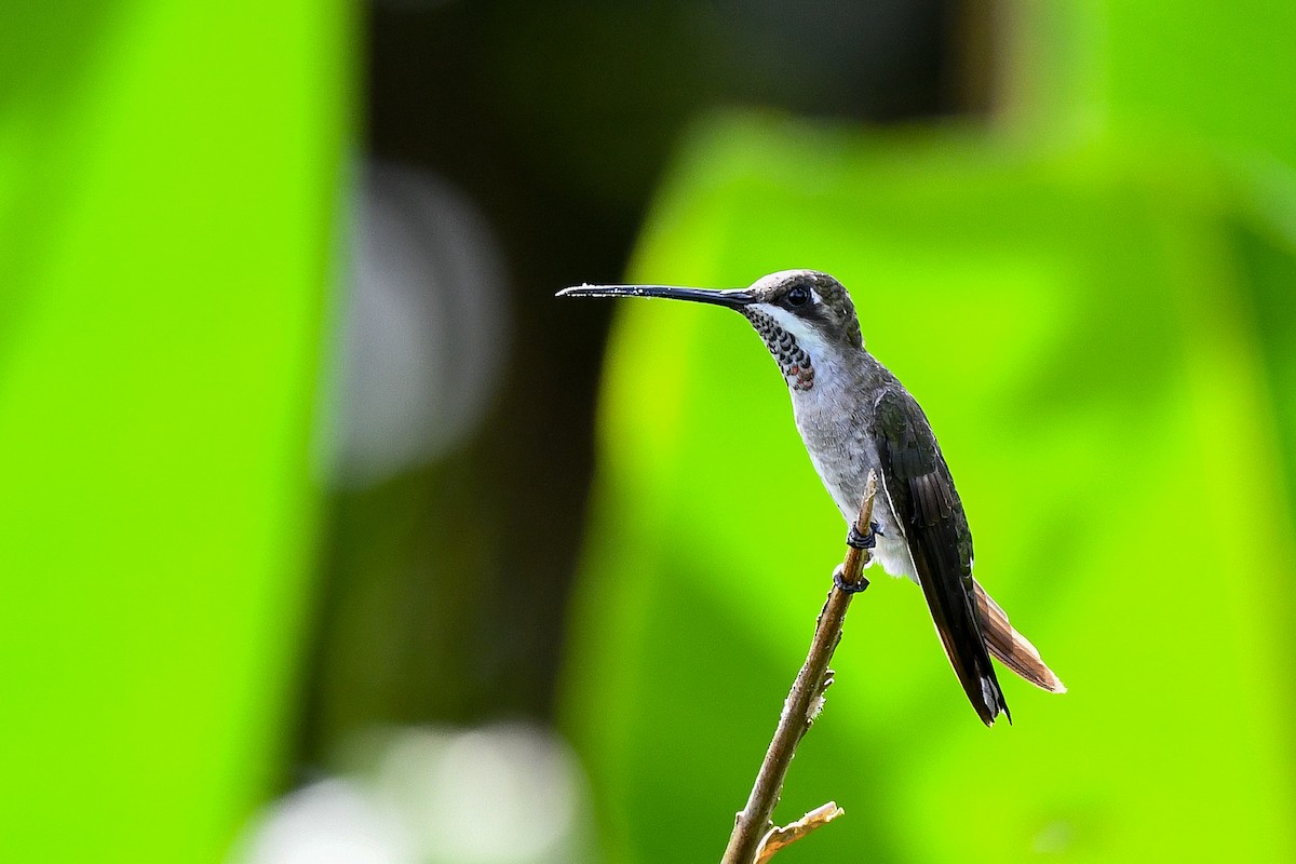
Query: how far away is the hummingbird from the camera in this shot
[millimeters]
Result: 347
